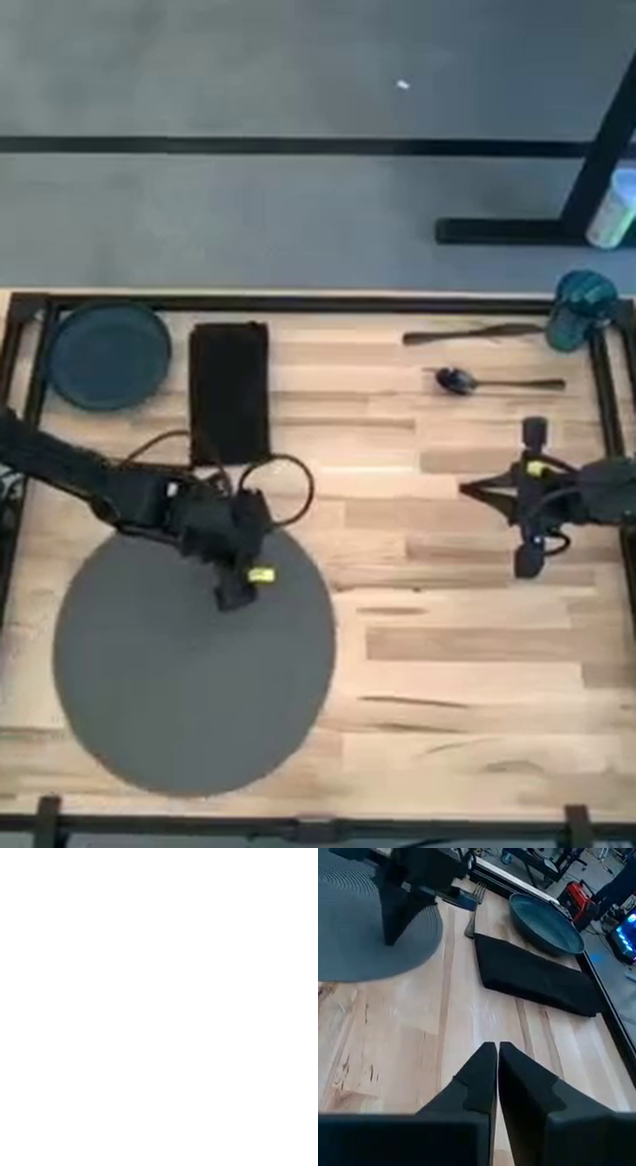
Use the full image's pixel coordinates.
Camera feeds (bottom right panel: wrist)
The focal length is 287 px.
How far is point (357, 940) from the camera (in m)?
0.35
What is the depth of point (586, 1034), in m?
0.45
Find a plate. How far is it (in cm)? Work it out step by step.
Pixel: (545, 926)
Edges: (510, 895), (575, 954)
Span in the image = √((575 − 510)² + (954 − 895)²) = 88 px
Physical span ≈ 19.0 cm
Depth = focal length × physical span ÷ span in the image = 287 × 19.0 ÷ 88 = 62.0 cm
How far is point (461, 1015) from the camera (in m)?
0.35
